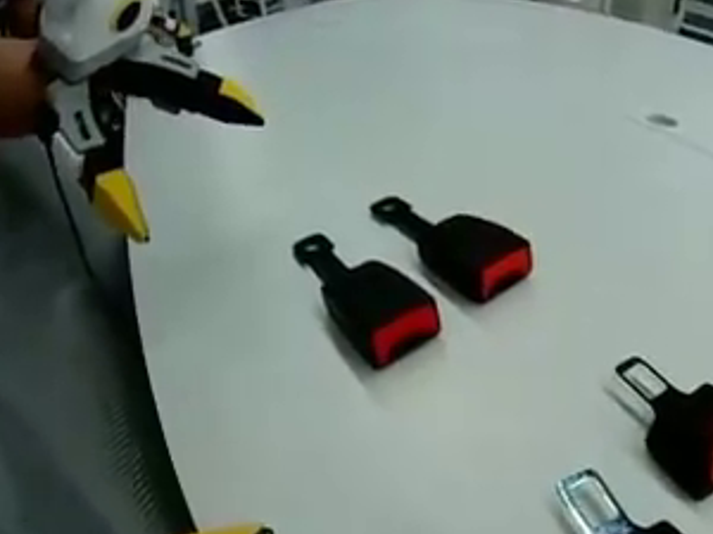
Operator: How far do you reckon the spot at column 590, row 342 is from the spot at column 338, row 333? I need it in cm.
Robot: 17.0
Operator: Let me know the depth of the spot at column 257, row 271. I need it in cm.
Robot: 42.5
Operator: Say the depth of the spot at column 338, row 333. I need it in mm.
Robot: 347
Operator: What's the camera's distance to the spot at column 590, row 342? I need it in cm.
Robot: 29.7
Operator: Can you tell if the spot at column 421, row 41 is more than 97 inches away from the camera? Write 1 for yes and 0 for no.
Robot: 0
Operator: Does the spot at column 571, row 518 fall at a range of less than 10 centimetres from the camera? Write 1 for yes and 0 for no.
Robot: 0
